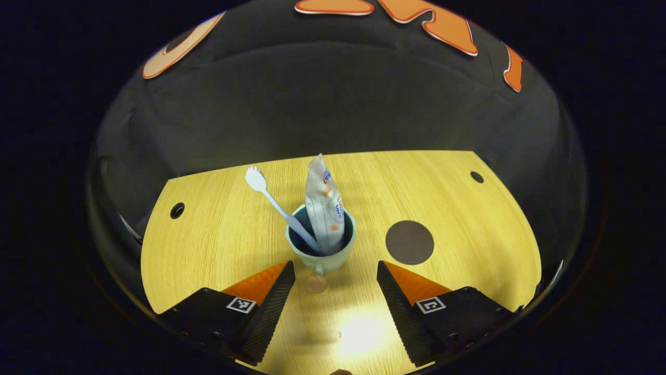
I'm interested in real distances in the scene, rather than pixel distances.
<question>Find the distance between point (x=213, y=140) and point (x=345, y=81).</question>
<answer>13.6 inches</answer>
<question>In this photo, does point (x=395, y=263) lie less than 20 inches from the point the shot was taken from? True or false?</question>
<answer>True</answer>
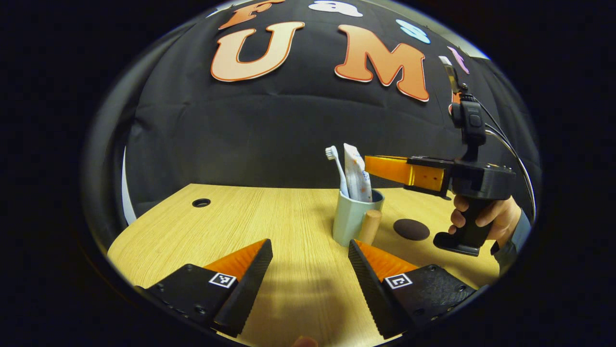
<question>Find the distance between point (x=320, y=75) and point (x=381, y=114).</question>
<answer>9.3 inches</answer>
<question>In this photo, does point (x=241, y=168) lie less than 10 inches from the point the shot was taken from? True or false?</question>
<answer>False</answer>
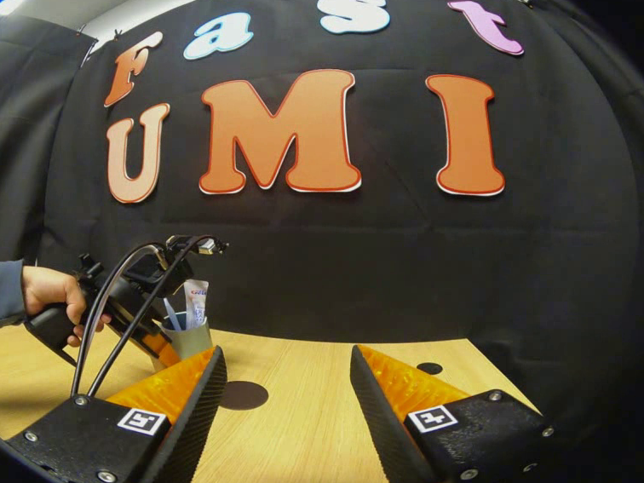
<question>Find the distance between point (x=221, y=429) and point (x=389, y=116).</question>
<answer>25.1 inches</answer>
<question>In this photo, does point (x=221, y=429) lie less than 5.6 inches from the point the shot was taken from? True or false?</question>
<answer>False</answer>
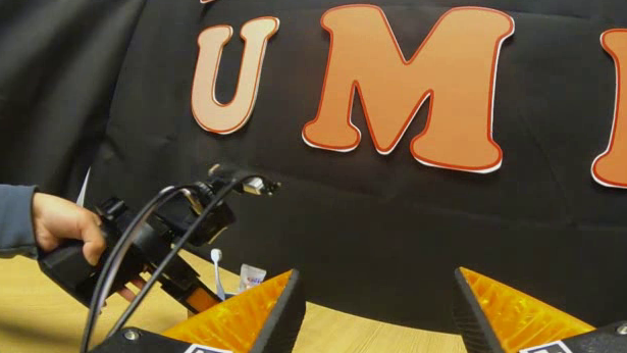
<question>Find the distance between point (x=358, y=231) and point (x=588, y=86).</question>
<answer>18.2 inches</answer>
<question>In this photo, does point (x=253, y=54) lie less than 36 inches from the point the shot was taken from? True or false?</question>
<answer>True</answer>
